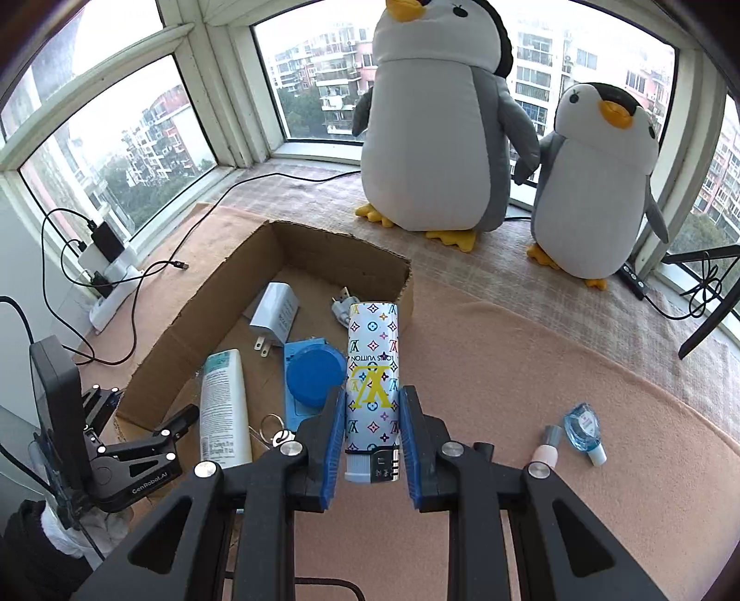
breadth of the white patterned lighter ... 21 mm
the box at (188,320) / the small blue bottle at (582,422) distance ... 346 mm
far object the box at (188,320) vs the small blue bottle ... The box
